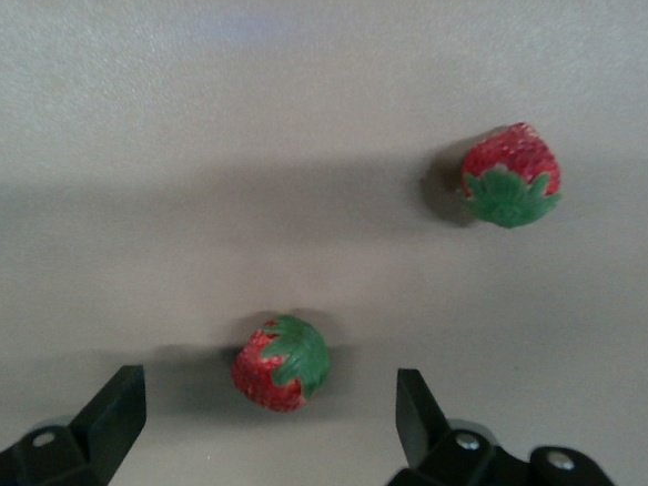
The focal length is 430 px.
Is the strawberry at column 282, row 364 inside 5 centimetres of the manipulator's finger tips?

yes

